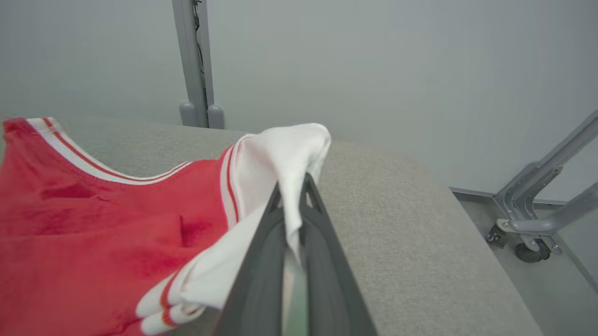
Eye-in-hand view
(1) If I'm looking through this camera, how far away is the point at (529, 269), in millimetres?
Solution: 658 millimetres
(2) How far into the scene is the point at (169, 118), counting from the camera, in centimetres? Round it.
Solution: 60 centimetres
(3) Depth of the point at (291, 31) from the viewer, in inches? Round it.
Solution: 18 inches
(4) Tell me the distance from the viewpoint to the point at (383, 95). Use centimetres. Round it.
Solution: 56 centimetres
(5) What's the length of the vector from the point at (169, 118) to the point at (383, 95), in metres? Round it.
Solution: 0.55 metres
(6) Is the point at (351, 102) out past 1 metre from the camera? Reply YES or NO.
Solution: NO
